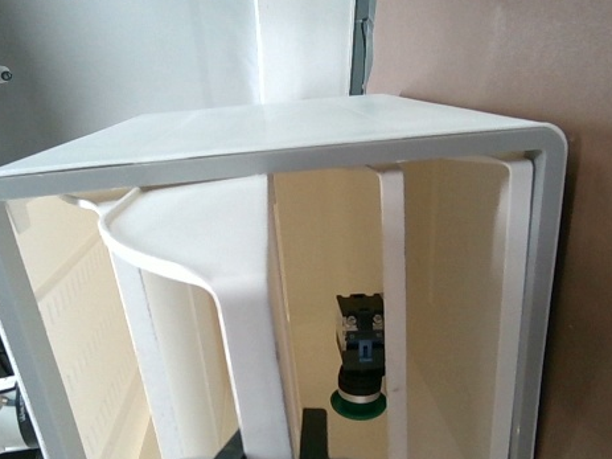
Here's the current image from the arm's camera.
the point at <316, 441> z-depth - 14 cm
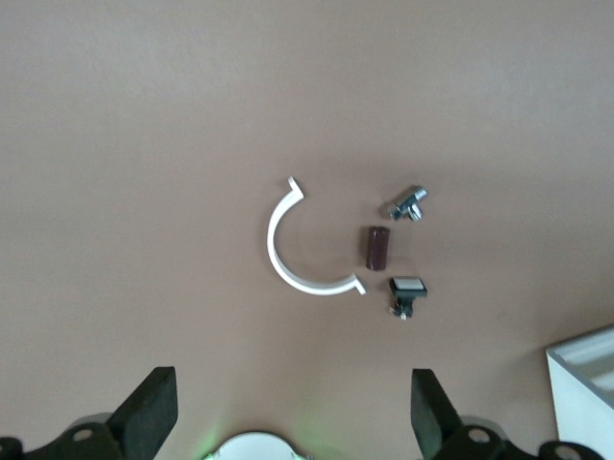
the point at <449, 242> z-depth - 60 cm
